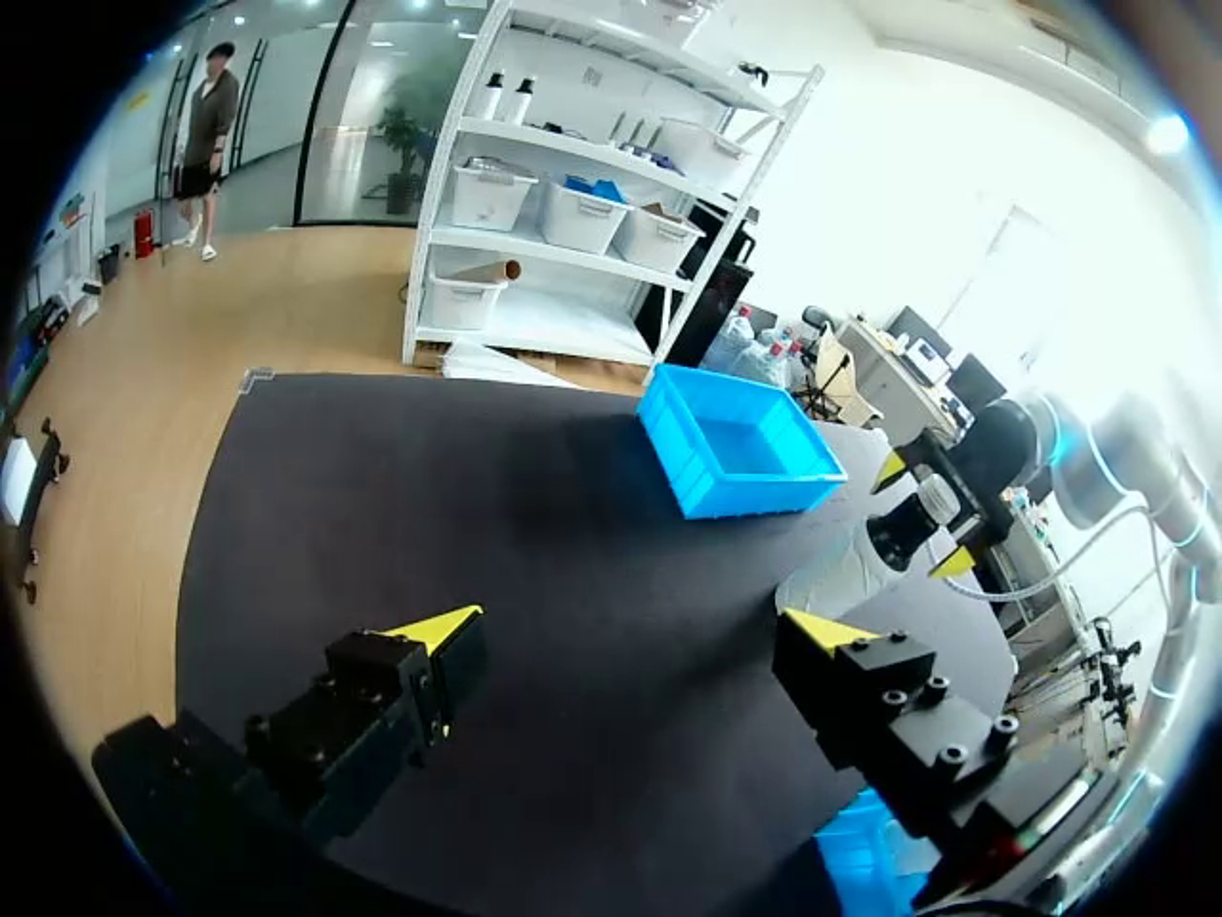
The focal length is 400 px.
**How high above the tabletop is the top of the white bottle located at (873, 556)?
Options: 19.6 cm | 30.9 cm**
19.6 cm

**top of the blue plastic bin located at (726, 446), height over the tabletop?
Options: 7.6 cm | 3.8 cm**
7.6 cm

